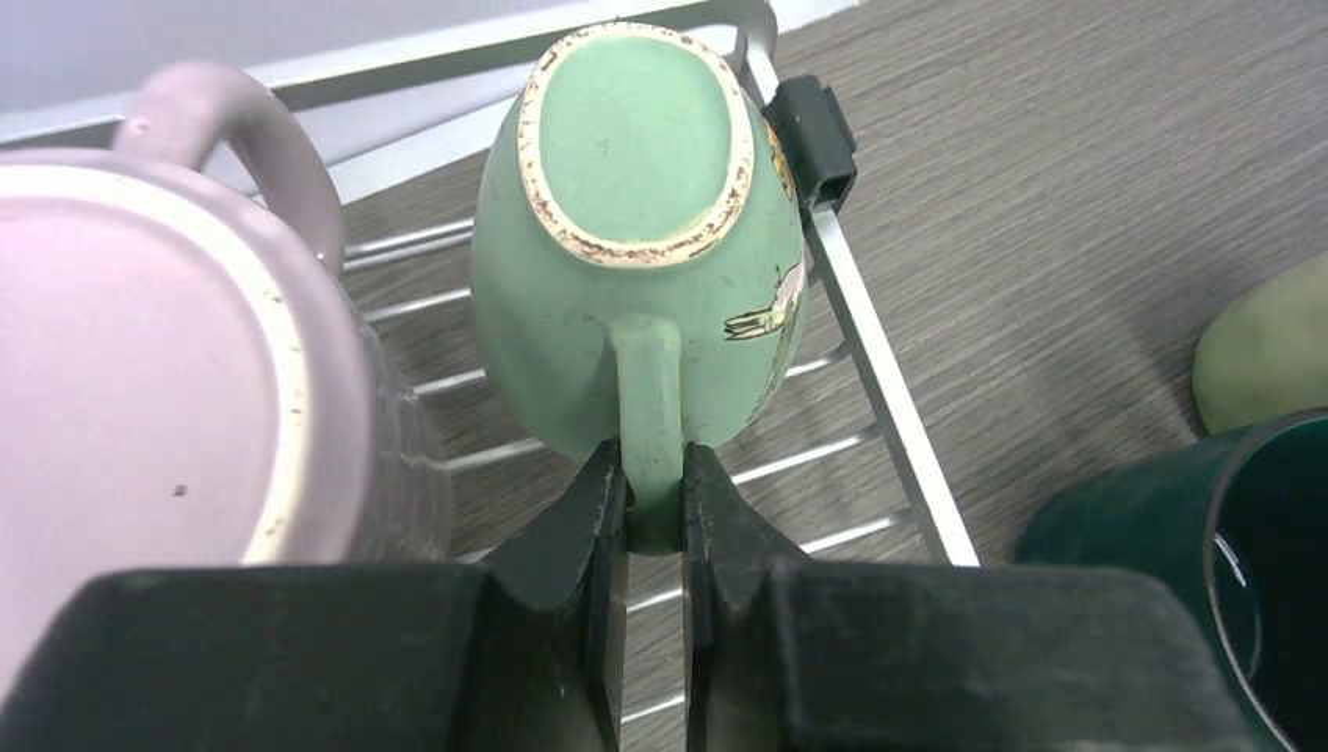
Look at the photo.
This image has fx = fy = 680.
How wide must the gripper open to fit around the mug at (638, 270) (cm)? 7.3
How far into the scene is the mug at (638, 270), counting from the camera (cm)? 11.4
